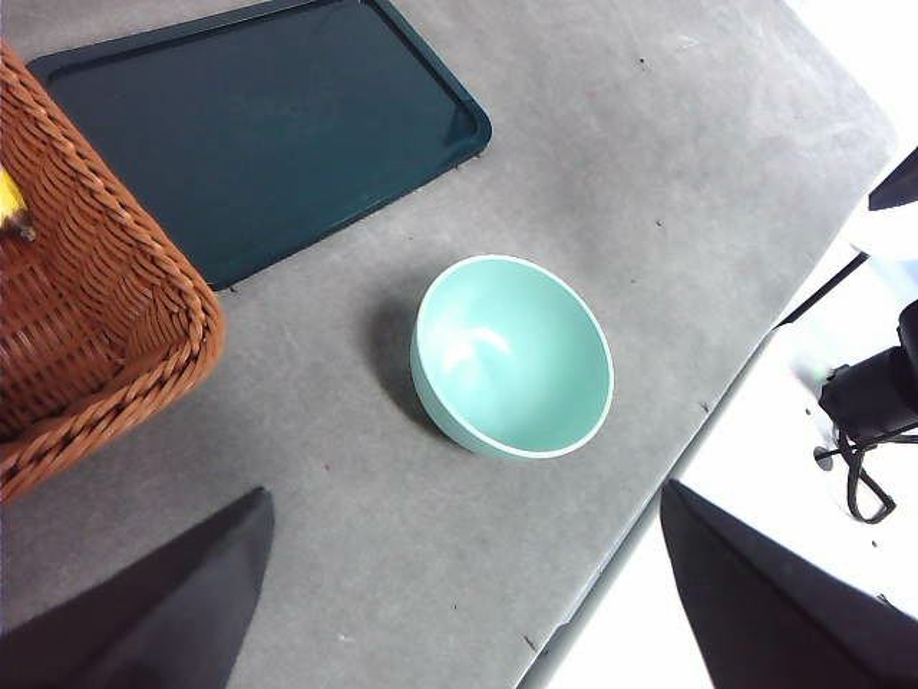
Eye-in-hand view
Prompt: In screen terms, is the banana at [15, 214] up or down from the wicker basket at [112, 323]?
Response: Up.

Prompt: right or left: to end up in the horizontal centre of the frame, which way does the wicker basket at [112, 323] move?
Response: Right.

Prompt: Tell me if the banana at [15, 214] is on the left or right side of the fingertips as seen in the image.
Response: Left.

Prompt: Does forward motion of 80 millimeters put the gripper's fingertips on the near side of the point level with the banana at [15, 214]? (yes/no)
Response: Yes.

